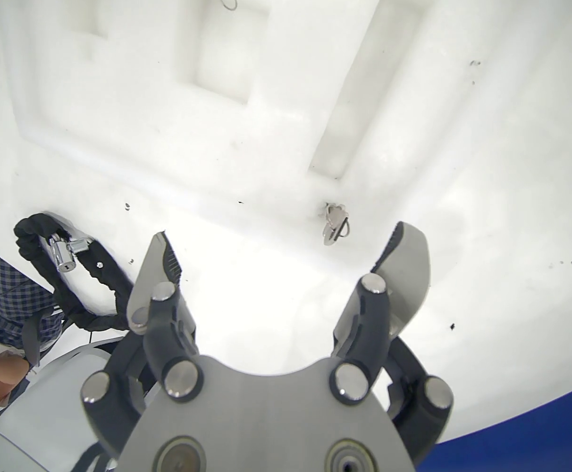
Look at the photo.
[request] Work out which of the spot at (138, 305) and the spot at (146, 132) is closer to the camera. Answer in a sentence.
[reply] Of the spot at (138, 305) and the spot at (146, 132), the lower depth value goes to the spot at (138, 305).
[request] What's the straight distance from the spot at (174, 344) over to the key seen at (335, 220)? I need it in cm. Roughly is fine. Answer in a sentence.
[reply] Taking depth into account, the spot at (174, 344) and the key seen at (335, 220) are 11 centimetres apart.
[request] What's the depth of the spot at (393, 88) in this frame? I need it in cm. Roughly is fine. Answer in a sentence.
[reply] In camera coordinates, the spot at (393, 88) has a depth of 11 centimetres.
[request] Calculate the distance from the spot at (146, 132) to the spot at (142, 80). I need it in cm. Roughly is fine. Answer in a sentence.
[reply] The Euclidean distance from the spot at (146, 132) to the spot at (142, 80) measures 3 centimetres.
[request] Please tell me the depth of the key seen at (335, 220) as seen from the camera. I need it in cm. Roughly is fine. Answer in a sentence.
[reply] Along the camera's viewing axis, the key seen at (335, 220) is 14 centimetres out.
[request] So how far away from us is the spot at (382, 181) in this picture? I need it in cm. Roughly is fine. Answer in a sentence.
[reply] From the lens, the spot at (382, 181) is about 14 centimetres away.
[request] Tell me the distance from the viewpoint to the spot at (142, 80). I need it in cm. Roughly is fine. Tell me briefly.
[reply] The spot at (142, 80) sits 13 centimetres from the camera.
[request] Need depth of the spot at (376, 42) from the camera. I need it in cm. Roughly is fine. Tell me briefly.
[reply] The depth of the spot at (376, 42) is 10 centimetres.
